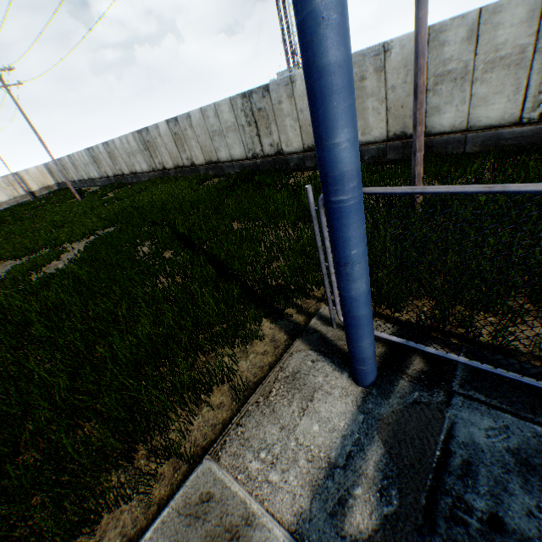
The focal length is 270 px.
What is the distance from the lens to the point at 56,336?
5926 millimetres

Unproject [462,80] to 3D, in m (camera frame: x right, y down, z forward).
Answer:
(5.60, -5.57, 7.91)

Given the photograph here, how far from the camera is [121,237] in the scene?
1084cm

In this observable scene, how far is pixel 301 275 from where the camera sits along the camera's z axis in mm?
5637

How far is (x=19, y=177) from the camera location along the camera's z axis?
36.9 m

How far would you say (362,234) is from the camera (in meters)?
2.21

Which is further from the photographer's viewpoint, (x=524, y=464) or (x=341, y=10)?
(x=524, y=464)

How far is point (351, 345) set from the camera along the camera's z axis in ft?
9.64

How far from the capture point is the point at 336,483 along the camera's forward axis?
2.56 meters

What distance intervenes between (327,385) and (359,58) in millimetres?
10578

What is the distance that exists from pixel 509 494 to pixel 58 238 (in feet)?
57.5

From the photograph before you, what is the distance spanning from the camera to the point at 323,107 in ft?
5.61

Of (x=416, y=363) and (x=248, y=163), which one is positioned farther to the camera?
(x=248, y=163)

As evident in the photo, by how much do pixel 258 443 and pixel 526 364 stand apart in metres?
3.10

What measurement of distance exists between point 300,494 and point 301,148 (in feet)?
41.0

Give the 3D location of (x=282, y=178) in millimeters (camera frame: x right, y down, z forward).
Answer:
(515, -4178, 12211)

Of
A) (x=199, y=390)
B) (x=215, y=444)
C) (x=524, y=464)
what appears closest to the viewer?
(x=524, y=464)

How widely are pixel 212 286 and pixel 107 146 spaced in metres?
24.6

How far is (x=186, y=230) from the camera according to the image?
30.5ft

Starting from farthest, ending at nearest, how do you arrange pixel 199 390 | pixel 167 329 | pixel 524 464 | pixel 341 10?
pixel 167 329 > pixel 199 390 > pixel 524 464 > pixel 341 10

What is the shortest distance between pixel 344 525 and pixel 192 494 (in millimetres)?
1516

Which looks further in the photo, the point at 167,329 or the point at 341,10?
the point at 167,329

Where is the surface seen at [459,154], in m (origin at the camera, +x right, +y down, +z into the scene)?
(6.02, -3.72, 8.66)
